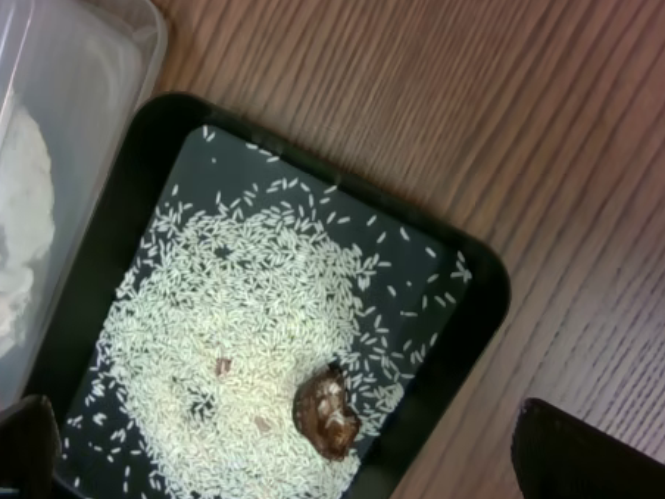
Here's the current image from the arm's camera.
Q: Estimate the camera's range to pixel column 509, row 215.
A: 0.238 m
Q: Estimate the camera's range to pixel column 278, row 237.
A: 0.253 m
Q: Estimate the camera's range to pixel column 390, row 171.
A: 0.242 m
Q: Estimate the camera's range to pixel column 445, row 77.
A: 0.234 m
